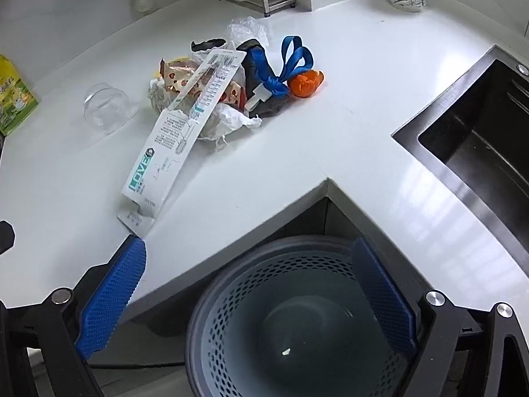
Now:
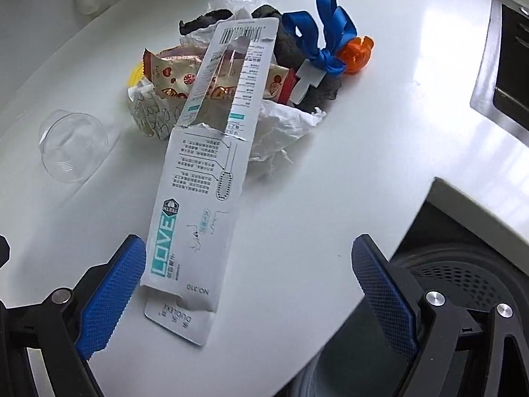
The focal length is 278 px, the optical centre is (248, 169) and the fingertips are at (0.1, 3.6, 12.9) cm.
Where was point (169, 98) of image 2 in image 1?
[171, 92]
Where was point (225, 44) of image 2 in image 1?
[210, 64]
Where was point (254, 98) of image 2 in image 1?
[213, 101]
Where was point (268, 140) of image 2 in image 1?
[218, 128]
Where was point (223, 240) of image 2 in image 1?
[171, 176]
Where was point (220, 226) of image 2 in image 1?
[172, 168]
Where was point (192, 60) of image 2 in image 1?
[188, 71]
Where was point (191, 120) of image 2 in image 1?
[174, 107]
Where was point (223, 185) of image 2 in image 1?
[180, 146]
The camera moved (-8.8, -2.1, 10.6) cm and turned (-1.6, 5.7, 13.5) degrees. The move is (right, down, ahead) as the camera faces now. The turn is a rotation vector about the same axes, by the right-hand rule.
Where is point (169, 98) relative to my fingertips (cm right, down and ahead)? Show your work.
In image 1: (171, 92)
Lens distortion: too large to triangulate
Depth ≈ 21.0 cm
Right of the camera ≈ -6.3 cm
Down from the camera ≈ -5.6 cm
Offset = (right, down, depth) - fingertips = (-6.3, -5.6, 21.0) - (0.1, 3.6, 12.9) = (-6.4, -9.2, 8.1) cm
Would the fingertips close on that exact spot? no
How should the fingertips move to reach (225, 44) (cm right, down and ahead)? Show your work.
In image 1: (210, 64)
Lens distortion: too large to triangulate
Depth ≈ 19.7 cm
Right of the camera ≈ -1.8 cm
Down from the camera ≈ -9.6 cm
Offset = (right, down, depth) - fingertips = (-1.8, -9.6, 19.7) - (0.1, 3.6, 12.9) = (-1.9, -13.2, 6.8) cm
Would the fingertips close on that exact spot? no
